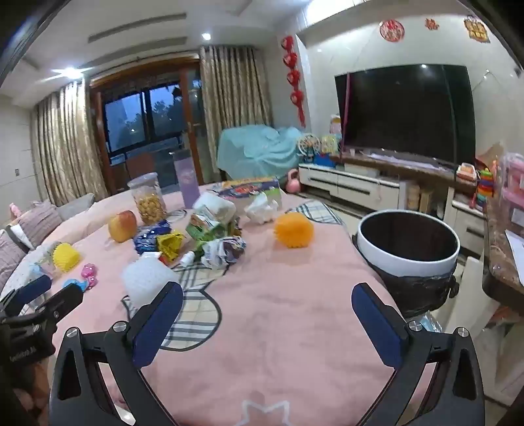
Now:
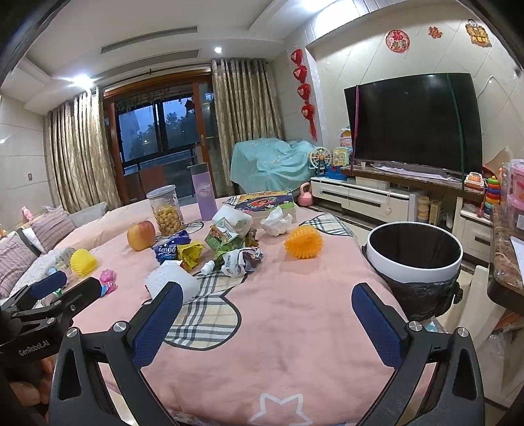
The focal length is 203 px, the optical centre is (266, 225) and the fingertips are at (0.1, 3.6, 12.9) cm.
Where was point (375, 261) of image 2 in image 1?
[367, 251]
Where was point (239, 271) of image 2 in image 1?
[220, 262]
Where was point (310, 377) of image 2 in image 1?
[298, 381]
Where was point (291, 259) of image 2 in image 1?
[277, 248]
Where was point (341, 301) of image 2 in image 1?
[332, 296]
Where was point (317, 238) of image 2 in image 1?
[306, 226]
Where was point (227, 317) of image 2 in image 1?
[207, 313]
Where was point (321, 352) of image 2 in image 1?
[310, 353]
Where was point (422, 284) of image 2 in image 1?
[418, 279]
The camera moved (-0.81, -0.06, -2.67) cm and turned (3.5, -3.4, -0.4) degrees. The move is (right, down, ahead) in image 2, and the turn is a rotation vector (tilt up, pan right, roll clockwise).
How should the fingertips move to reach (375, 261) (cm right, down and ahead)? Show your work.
Same point in image 1: (367, 251)
Lens distortion: too large to triangulate
Depth by eye ≈ 29.4 cm
Right of the camera ≈ 17.9 cm
Down from the camera ≈ 5.9 cm
Offset = (right, down, depth) - fingertips = (17.9, 5.9, 29.4) - (0.1, 3.6, 12.9) = (17.8, 2.3, 16.5) cm
Would the fingertips close on that exact spot? no
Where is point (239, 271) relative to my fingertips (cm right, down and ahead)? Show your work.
Same point in image 1: (220, 262)
Lens distortion: small
Corrected for the turn = (220, 262) rotated by (-3.5, 3.4, 0.4) degrees = (232, 274)
Parallax in x = 232 - 239 = -7 px, too small to triangulate
Depth by eye ≈ 33.7 cm
Right of the camera ≈ -4.5 cm
Down from the camera ≈ 7.8 cm
Offset = (right, down, depth) - fingertips = (-4.5, 7.8, 33.7) - (0.1, 3.6, 12.9) = (-4.6, 4.2, 20.8) cm
Would the fingertips close on that exact spot? no
